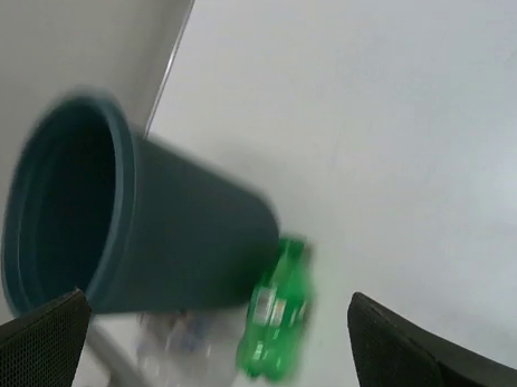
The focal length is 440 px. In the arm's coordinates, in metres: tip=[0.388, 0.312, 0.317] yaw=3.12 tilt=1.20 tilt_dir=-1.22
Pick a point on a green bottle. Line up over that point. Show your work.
Green bottle: pixel (269, 348)
Going straight down, the gripper lands at: (475, 314)
Gap right in the image ~ -0.194 m
Gap up in the image ~ -0.035 m
Image right, in the arm's axes = (cos(yaw), sin(yaw)) = (cos(3.12), sin(3.12)) = (-1.000, 0.022)
Image up, in the arm's axes = (-sin(yaw), cos(yaw)) = (-0.022, -1.000)
Move = gap right * image right + gap up * image up = -0.194 * (-1.000, 0.022) + (-0.035) * (-0.022, -1.000) = (0.195, 0.031) m
Target = tip + move = (0.388, 0.312) + (0.195, 0.031) = (0.583, 0.343) m
Length of the move = sqrt(0.195**2 + 0.031**2) = 0.197 m
Lined up before moving (within 0.02 m)? 0.197 >= 0.02, so no
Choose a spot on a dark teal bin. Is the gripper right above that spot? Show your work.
Dark teal bin: pixel (115, 218)
Going straight down, the gripper lands at: (475, 314)
Gap right in the image ~ -0.171 m
Gap up in the image ~ 0.066 m
Image right, in the arm's axes = (cos(yaw), sin(yaw)) = (cos(3.12), sin(3.12)) = (-1.000, 0.022)
Image up, in the arm's axes = (-sin(yaw), cos(yaw)) = (-0.022, -1.000)
Move = gap right * image right + gap up * image up = -0.171 * (-1.000, 0.022) + 0.066 * (-0.022, -1.000) = (0.170, -0.070) m
Target = tip + move = (0.388, 0.312) + (0.170, -0.070) = (0.558, 0.242) m
Length of the move = sqrt(0.170**2 + (-0.070)**2) = 0.184 m
Lined up (within 0.02 m)? 0.184 >= 0.02, so no
